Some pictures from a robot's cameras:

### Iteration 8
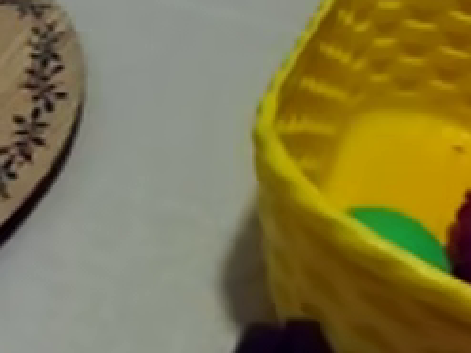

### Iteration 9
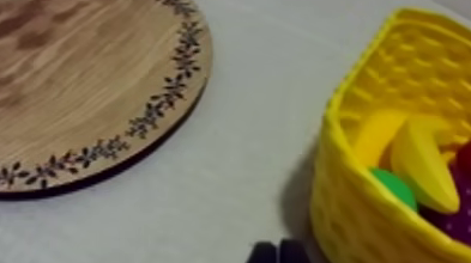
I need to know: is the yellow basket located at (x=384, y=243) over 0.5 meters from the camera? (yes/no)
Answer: No.
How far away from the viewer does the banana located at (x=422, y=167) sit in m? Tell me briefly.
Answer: Approximately 0.285 meters.
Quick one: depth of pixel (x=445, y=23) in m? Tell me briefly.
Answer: Depth: 0.333 meters.
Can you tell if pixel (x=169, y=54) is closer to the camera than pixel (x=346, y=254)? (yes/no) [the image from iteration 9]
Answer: No.
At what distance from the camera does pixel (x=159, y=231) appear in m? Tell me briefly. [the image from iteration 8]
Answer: I'd say 0.330 meters.
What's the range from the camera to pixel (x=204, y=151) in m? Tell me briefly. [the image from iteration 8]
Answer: The depth is 0.369 meters.
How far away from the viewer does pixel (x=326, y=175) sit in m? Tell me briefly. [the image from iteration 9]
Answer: Its depth is about 0.247 meters.
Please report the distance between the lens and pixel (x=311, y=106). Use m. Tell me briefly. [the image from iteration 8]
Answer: Close to 0.318 meters.
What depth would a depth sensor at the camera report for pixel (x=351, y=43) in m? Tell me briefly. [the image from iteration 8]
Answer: Looks like 0.347 meters.
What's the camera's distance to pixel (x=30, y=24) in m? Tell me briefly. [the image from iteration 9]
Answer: Maybe 0.391 meters.
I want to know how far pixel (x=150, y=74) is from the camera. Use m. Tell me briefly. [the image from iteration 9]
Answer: Looks like 0.365 meters.
